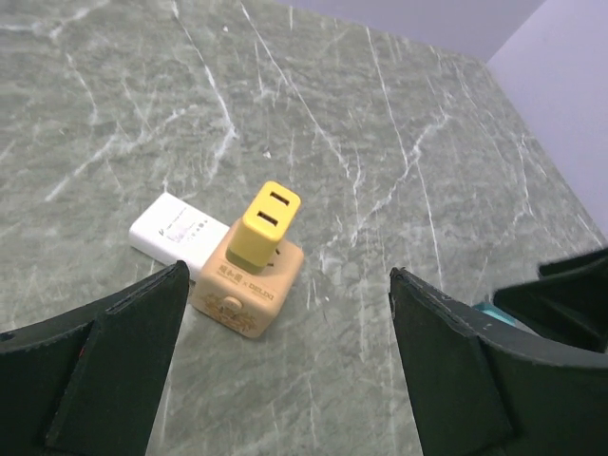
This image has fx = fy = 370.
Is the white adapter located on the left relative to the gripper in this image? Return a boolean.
true
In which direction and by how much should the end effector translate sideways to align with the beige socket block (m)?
0.033 metres to the left
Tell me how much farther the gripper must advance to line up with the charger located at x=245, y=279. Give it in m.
~0.045 metres
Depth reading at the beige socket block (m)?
~0.236 metres
